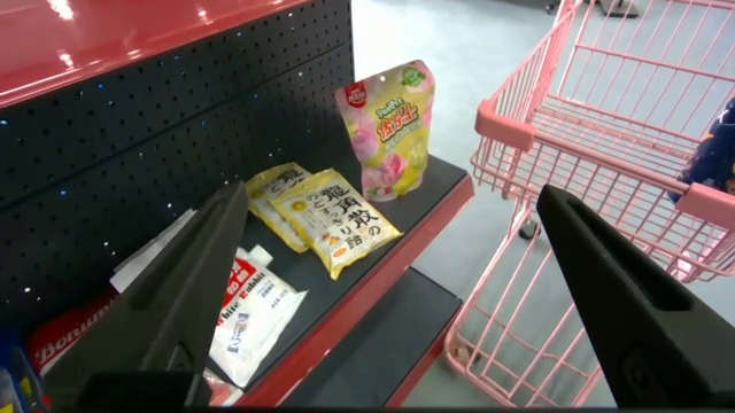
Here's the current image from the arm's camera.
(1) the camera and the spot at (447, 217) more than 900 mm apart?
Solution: nope
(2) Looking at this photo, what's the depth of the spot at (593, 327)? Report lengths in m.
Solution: ~0.101 m
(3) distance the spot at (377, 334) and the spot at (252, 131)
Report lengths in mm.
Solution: ~517 mm
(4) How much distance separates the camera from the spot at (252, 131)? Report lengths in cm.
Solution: ~63.3 cm
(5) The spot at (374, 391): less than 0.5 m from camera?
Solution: nope
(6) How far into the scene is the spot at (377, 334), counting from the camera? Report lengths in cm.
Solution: ~85.7 cm
